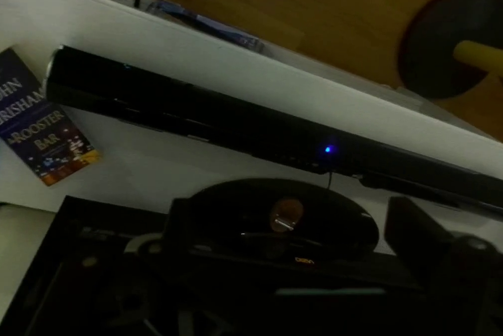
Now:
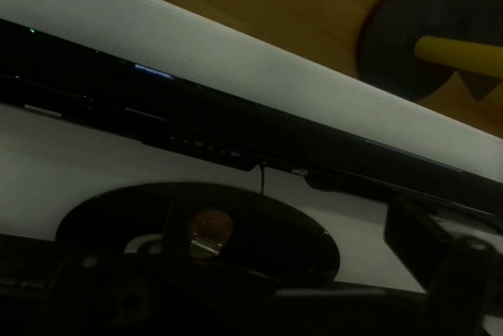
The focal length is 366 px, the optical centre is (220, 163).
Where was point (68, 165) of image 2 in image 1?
[193, 166]
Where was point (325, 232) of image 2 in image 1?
[369, 216]
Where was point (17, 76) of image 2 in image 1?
[186, 118]
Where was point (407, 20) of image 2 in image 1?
[448, 26]
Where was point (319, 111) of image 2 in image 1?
[372, 129]
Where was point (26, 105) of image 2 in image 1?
[188, 135]
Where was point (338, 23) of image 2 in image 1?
[383, 28]
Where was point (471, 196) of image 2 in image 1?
[484, 194]
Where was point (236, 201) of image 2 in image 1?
[306, 193]
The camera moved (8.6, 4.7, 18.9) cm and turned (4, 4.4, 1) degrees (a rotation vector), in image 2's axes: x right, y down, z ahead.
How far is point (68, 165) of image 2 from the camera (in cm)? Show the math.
Match in image 1: (193, 166)
Lens distortion: small
Without the rotation = (193, 166) rotated by (-4, -4.4, -1) degrees = (165, 192)
Parallax in x = 165 − 68 = 97 px
Pixels from centre = 165 − 220 = -55 px
Depth = (focal length × move right − pixels from centre × move ahead) ÷ parallax = (366 × 8.6 − (-55) × 18.9) ÷ 97 = (3147.6 − (-1039.5)) ÷ 97 = 4187.1 ÷ 97 = 43.2 cm
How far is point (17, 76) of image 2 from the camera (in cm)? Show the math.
Match in image 1: (186, 118)
Lens distortion: small
Without the rotation = (186, 118) rotated by (-4, -4.4, -1) degrees = (157, 144)
Parallax in x = 157 − 17 = 140 px
Pixels from centre = 157 − 220 = -63 px
Depth = (focal length × move right − pixels from centre × move ahead) ÷ parallax = (366 × 8.6 − (-63) × 18.9) ÷ 140 = (3147.6 − (-1190.7)) ÷ 140 = 4338.3 ÷ 140 = 31.0 cm
